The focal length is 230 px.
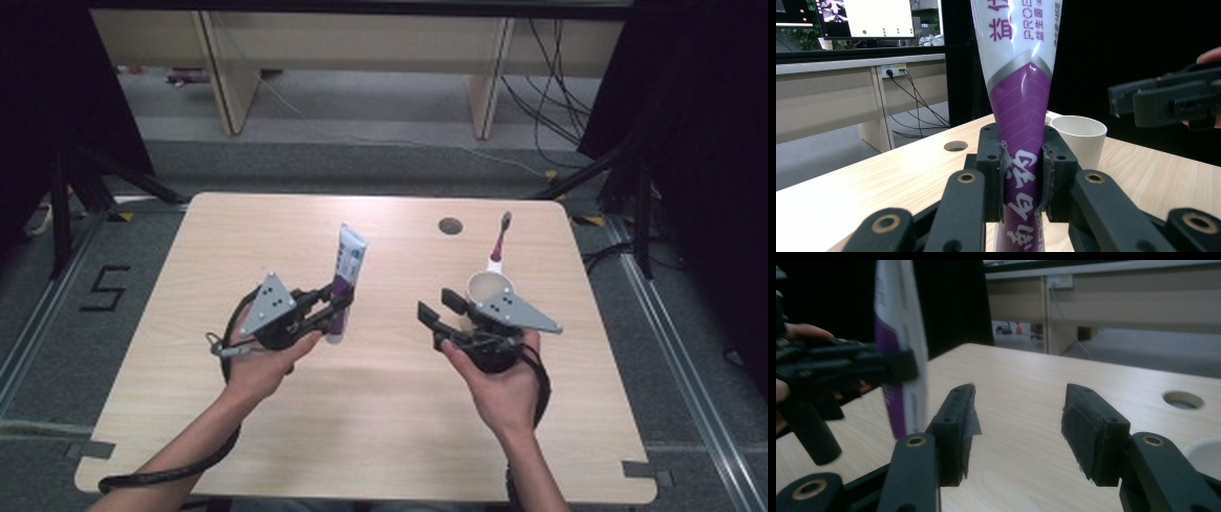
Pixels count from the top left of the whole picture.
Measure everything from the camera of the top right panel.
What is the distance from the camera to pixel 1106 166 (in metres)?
0.40

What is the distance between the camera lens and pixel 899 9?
66.30 inches

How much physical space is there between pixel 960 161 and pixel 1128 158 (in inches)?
12.16

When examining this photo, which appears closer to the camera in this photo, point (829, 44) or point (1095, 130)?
point (1095, 130)

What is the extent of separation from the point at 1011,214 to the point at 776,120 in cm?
155.4

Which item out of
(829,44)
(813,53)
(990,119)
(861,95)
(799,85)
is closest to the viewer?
(990,119)

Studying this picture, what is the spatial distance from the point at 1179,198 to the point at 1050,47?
364mm

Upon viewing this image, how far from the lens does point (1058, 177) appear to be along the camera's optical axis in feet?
0.22

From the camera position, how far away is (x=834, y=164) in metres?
1.59

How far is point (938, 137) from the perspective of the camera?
20.15 inches

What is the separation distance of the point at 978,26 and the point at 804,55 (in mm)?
1049

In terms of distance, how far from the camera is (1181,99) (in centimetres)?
14.0

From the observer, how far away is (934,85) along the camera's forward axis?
1777 millimetres

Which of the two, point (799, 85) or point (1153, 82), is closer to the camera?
point (1153, 82)

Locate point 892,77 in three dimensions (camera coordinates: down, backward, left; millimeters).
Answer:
(-325, -1502, 705)

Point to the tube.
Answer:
(1022,105)

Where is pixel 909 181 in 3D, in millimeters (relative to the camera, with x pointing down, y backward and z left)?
(86, -358, 140)

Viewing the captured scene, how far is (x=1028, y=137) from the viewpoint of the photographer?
7.3 cm
